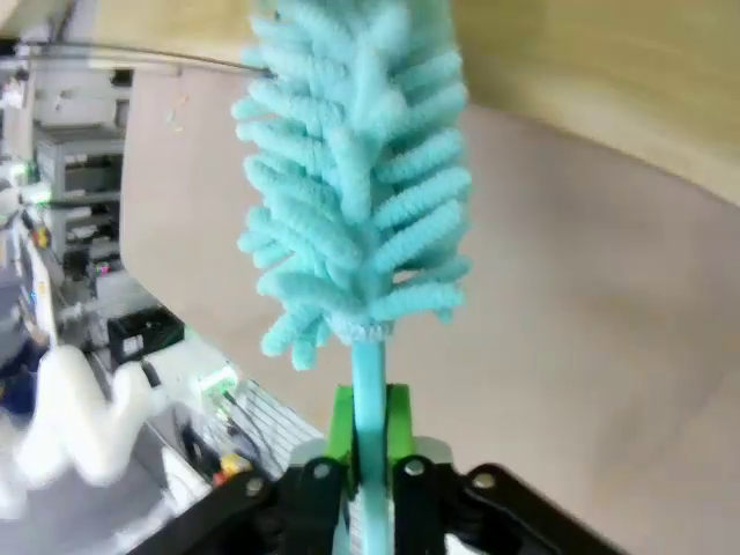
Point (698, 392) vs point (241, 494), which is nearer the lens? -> point (241, 494)
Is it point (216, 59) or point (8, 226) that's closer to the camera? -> point (216, 59)
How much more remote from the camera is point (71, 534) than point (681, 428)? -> approximately 2.046 meters
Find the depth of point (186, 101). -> approximately 0.556 meters
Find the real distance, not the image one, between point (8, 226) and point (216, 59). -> approximately 2.937 meters
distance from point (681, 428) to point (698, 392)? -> approximately 0.040 meters
